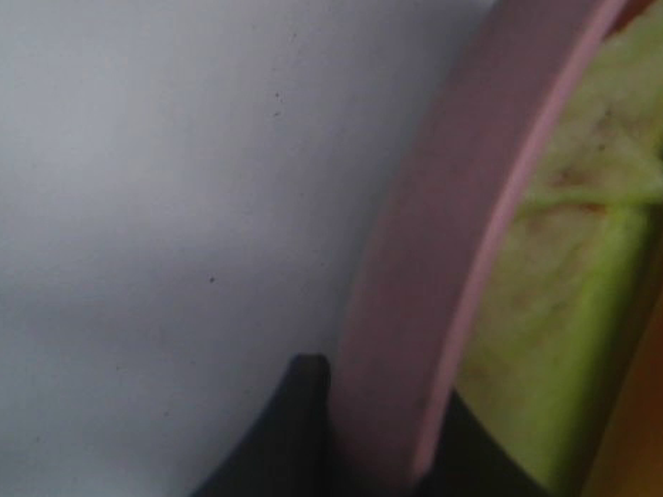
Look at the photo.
**Question:** I'm trying to tell which is farther from the camera, the point at (474, 244) or the point at (210, 26).
**Answer:** the point at (210, 26)

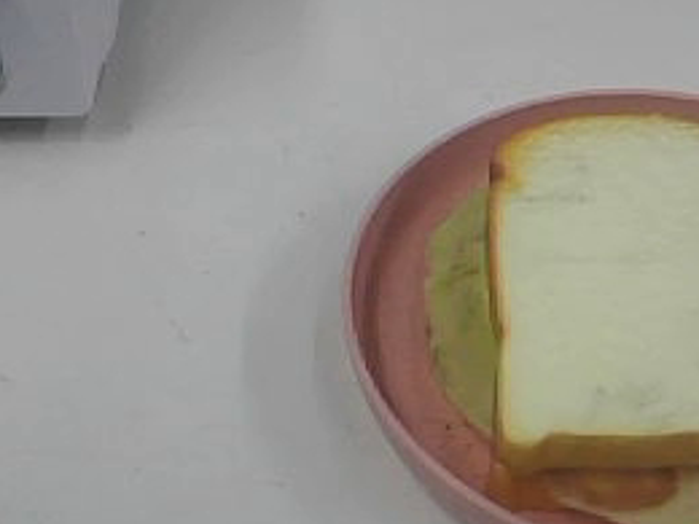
**Question:** I'm trying to tell which is farther from the camera, the point at (415, 396) or the point at (103, 192).
**Answer:** the point at (103, 192)

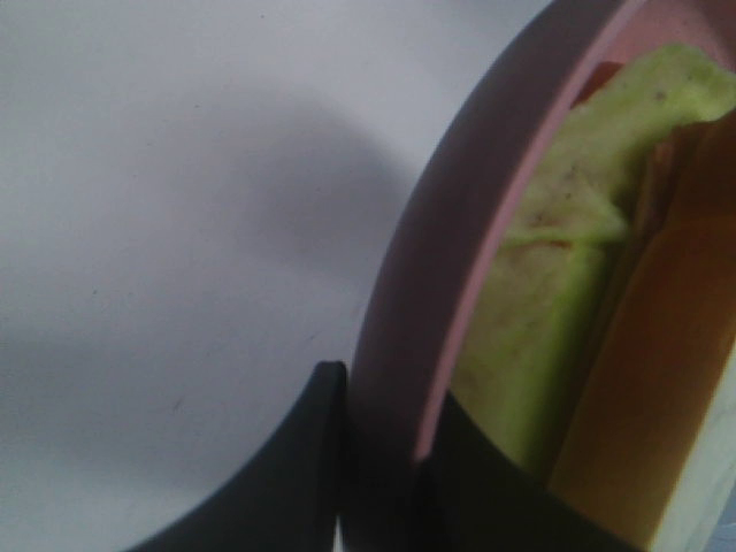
**Question:** I'm trying to tell which is farther from the camera, the point at (158, 43) or the point at (674, 292).
**Answer:** the point at (158, 43)

